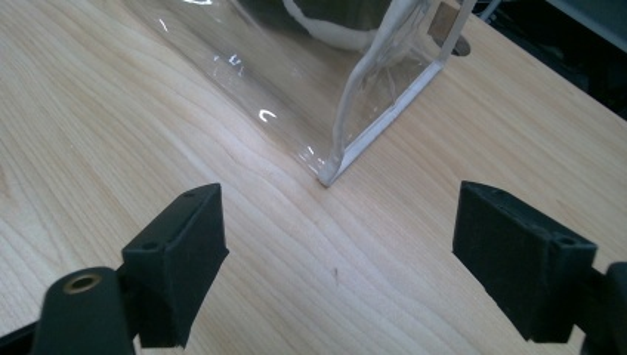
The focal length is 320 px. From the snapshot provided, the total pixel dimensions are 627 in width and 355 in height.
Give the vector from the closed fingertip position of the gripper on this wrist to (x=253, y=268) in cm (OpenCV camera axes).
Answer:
(-4.2, 4.3, 7.1)

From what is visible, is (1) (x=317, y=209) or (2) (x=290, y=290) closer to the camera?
(2) (x=290, y=290)

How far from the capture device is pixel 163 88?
0.227 m

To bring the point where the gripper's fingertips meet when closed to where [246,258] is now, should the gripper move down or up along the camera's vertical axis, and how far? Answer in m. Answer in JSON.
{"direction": "down", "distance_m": 0.038}

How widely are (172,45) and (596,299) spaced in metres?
0.280

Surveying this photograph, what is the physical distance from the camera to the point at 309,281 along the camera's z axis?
0.187m

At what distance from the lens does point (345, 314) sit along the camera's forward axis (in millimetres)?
184

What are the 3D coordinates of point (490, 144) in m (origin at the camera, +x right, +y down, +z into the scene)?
(0.159, -0.031, 0.286)

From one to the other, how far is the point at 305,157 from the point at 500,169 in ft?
0.567

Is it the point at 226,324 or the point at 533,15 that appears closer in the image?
the point at 226,324

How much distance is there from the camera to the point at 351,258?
0.201 meters

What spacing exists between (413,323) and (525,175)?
0.581 ft

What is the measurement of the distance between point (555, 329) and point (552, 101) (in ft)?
1.210

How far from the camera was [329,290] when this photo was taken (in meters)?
0.188

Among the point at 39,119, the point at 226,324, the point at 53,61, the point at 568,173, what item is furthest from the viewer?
the point at 568,173

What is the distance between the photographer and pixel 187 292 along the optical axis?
0.071 meters

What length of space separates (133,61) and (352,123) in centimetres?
16.8

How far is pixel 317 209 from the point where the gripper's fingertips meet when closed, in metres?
0.100

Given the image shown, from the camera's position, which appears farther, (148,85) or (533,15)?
(533,15)

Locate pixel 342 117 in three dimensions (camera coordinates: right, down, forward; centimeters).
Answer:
(1.6, -3.3, 17.6)

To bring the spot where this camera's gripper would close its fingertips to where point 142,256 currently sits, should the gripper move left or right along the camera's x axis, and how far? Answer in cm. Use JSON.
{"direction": "left", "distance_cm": 4.2}

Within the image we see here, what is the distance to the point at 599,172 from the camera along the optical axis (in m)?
0.307

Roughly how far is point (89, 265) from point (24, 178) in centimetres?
6.4

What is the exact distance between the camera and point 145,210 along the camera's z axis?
18.3cm

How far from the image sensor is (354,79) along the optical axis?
0.148 meters

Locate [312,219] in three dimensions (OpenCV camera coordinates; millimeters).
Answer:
(0, 26, 207)

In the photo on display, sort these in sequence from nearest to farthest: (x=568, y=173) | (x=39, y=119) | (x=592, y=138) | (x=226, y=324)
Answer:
(x=226, y=324) → (x=39, y=119) → (x=568, y=173) → (x=592, y=138)
